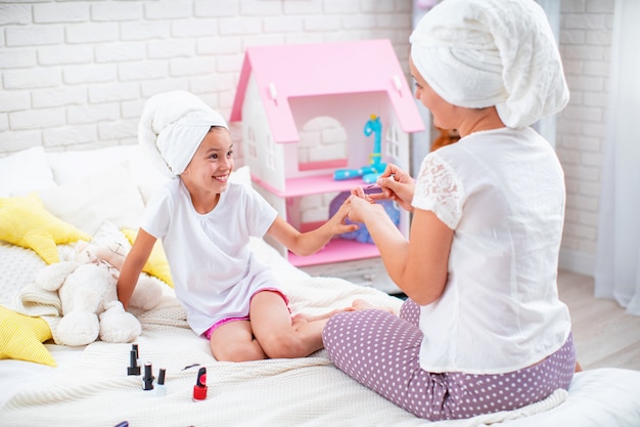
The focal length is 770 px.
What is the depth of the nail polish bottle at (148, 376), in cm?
178.3
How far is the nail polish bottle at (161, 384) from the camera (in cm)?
176.3
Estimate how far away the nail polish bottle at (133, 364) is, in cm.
185.9
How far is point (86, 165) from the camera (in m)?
2.916
